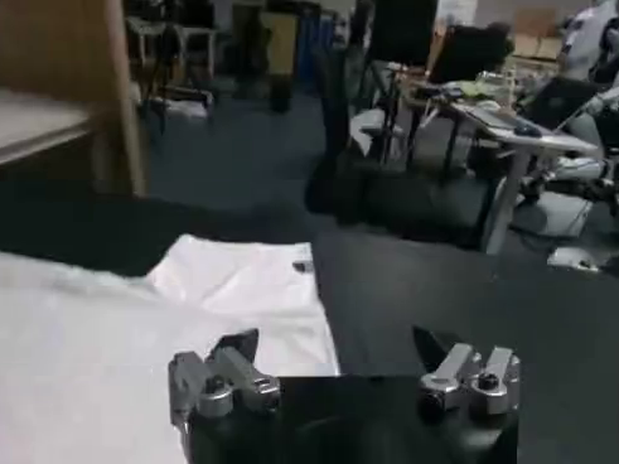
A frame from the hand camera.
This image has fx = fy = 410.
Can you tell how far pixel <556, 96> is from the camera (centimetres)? 161.1 cm
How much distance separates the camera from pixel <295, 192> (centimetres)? 302.0 cm
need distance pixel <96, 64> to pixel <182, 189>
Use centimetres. 147.5 cm
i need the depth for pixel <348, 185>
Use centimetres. 163.7 cm
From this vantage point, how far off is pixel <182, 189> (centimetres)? 284.0 cm
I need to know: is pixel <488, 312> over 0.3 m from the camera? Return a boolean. True
